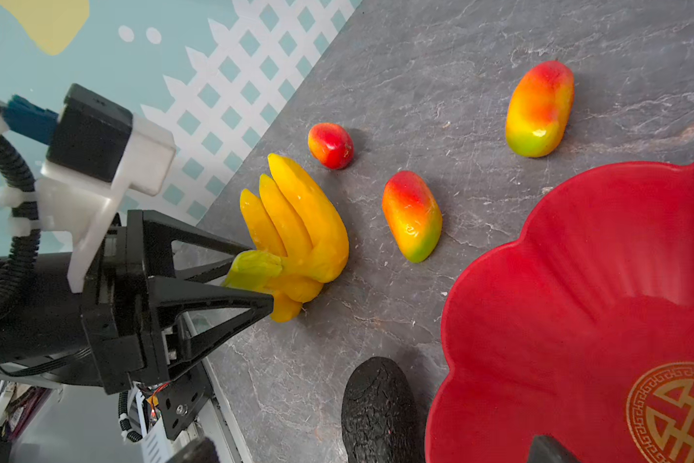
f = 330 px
**Which side edge, left or right, would the red fruit bowl near <646, 333> leave the frame through if it took the shortest horizontal path out?**
Right.

**With a gradient filter shading the lower part of the frame, which of the mango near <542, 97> or the avocado receives heavier shading?**
The avocado.

**Picture this frame reflected across its vertical center line. On which side of the mango, right or left, does the avocado land?**
Right.

**If you stood in front of the camera looking at it, would the mango be on your right?**
No.

**Compared with the mango, does the avocado have more room between it and the photo's bottom edge?**
No.

